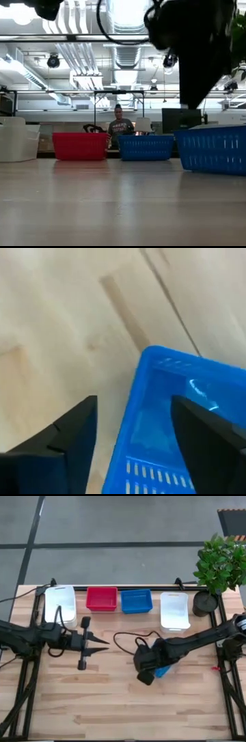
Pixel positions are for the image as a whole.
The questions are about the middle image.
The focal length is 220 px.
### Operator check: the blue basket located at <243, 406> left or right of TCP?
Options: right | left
right

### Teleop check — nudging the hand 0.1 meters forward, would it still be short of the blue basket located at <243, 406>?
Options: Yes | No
No

